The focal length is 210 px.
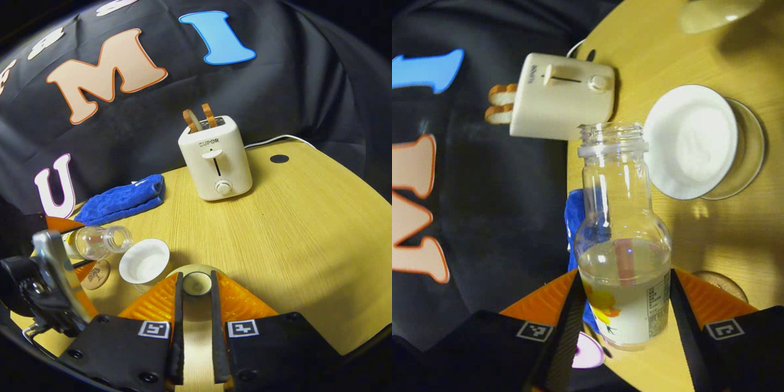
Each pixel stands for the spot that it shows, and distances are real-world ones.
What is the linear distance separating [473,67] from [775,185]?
61.1cm

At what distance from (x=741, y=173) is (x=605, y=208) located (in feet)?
0.36

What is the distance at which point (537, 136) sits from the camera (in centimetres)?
39.7

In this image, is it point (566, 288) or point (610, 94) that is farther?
point (610, 94)

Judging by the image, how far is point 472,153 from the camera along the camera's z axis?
420mm

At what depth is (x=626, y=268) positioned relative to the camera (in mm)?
95

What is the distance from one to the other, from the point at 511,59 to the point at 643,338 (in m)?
0.64

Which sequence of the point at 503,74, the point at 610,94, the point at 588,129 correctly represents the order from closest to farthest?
the point at 588,129, the point at 610,94, the point at 503,74

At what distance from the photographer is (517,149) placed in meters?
0.47

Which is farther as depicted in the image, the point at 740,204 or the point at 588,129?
the point at 740,204

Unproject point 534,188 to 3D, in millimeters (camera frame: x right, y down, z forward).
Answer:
(-130, -18, 494)

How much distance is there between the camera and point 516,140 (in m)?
0.46

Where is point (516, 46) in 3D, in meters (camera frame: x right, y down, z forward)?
(-0.222, -0.447, 0.412)

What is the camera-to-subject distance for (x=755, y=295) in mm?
115

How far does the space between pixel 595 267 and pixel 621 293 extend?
0.02 m

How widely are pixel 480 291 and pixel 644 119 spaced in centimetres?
53.7

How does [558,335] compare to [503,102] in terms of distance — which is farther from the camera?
[503,102]

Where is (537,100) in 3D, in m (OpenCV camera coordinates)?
(-0.076, -0.147, 0.259)

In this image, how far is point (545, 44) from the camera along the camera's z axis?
45.1cm

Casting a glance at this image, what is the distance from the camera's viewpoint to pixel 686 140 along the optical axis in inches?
5.40

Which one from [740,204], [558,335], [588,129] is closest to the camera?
[558,335]

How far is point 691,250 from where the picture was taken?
18.2 centimetres

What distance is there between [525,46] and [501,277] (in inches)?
26.65
